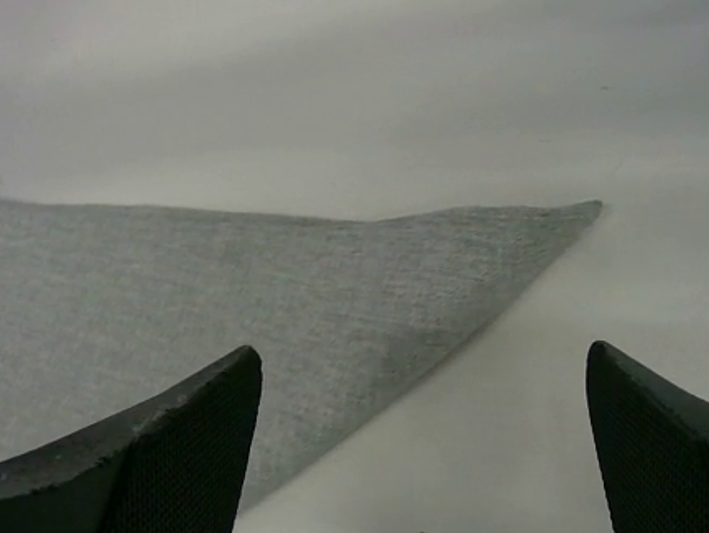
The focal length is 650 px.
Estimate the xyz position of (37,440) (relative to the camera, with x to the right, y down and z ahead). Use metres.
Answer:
(-0.141, 0.078, 0.301)

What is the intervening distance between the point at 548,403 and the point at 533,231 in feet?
0.188

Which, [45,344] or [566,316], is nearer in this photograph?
[566,316]

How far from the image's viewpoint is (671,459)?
9.5 cm

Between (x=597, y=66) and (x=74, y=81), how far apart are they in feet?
1.054

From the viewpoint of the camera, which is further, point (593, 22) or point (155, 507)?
point (593, 22)

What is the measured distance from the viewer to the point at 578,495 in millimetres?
170

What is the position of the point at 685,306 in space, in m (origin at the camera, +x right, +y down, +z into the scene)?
(0.093, 0.011, 0.173)

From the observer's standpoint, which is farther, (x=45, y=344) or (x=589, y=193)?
(x=45, y=344)

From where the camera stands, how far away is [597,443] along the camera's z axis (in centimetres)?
13.7

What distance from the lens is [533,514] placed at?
0.175m

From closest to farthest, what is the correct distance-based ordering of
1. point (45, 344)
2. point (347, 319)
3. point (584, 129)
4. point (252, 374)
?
1. point (252, 374)
2. point (584, 129)
3. point (347, 319)
4. point (45, 344)

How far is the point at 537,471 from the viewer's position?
0.179 meters

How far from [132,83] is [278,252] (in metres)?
0.174

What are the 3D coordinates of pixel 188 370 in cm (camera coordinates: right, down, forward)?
(-6.6, 4.2, 26.8)

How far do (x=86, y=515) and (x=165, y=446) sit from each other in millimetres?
22

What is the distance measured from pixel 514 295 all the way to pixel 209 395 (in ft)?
0.370

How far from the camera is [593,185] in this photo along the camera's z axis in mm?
203

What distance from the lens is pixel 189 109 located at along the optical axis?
0.337 meters

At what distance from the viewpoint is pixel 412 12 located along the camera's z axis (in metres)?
0.278

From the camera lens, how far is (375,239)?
0.793 feet

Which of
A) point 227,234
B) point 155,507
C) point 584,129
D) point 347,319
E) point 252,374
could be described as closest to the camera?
point 155,507

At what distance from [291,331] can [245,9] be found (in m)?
0.190
